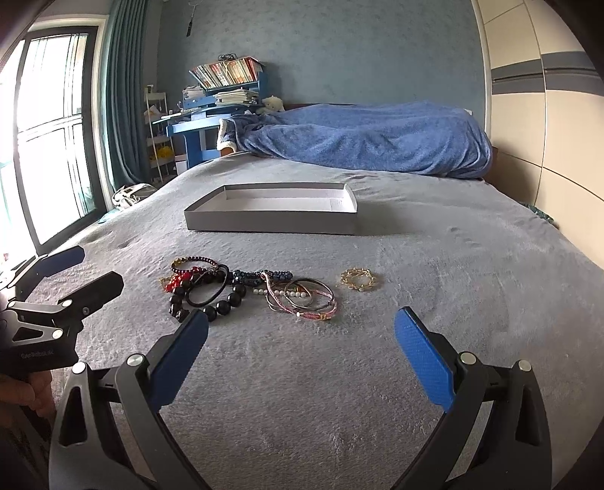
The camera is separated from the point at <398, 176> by 78 cm.
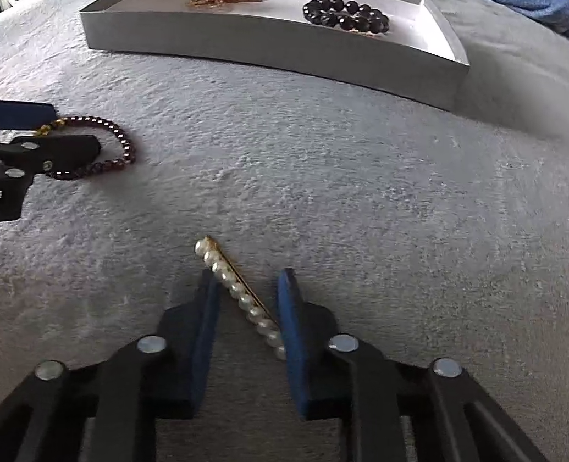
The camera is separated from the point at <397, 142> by 18 cm.
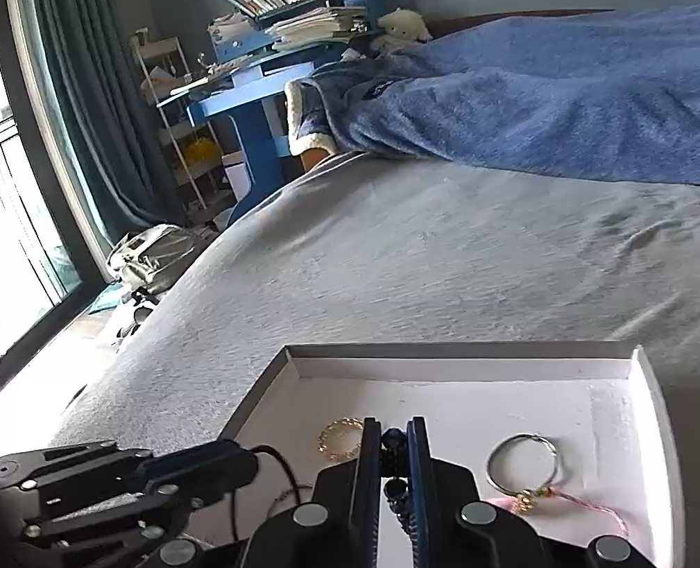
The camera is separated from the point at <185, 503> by 15 cm.
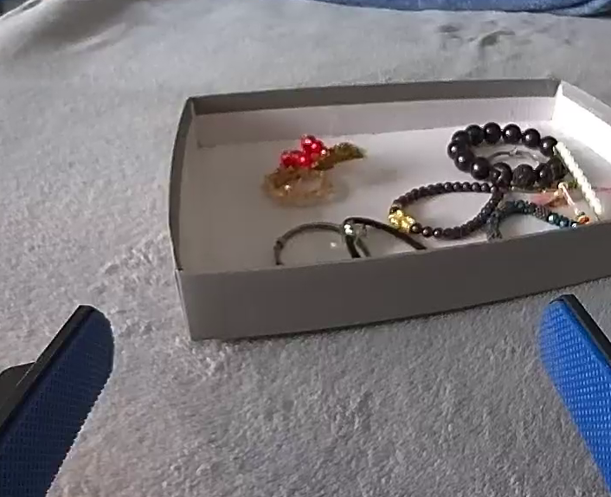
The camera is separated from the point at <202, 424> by 18 cm.
